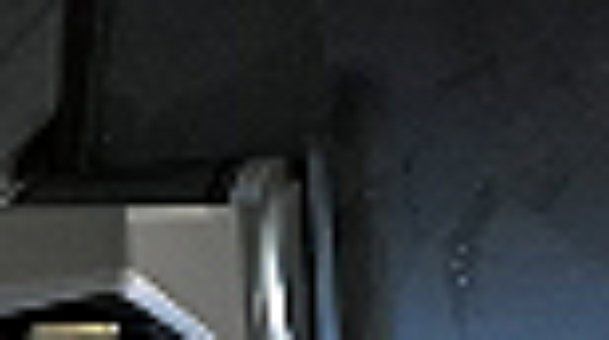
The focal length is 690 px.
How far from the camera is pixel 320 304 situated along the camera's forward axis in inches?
14.53

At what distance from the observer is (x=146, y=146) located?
0.479 meters

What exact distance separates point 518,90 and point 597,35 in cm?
5.0

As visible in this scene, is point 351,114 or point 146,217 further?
point 351,114

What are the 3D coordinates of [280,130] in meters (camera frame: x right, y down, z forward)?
(-0.016, -0.025, 0.453)

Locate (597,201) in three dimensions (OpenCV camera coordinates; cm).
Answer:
(15.5, 1.7, 37.0)

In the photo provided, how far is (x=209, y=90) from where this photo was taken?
0.477 metres

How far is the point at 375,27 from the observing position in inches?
16.65

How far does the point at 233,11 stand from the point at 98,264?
0.960 feet

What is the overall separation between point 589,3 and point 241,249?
23.6cm

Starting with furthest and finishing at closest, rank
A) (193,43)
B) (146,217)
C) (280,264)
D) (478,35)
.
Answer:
(193,43) → (478,35) → (280,264) → (146,217)

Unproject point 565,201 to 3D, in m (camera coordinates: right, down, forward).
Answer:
(0.140, 0.017, 0.374)

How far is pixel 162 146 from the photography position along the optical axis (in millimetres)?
475

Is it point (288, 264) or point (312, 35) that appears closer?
point (288, 264)

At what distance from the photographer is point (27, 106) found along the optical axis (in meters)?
0.486

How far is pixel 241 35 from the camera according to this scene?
1.580ft

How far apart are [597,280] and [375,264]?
0.117m

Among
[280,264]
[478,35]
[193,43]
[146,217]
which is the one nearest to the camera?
[146,217]

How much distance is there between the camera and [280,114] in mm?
456

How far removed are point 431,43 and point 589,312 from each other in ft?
0.568

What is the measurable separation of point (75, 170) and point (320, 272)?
0.208m

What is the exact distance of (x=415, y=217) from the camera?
0.395 metres

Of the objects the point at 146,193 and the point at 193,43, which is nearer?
the point at 146,193
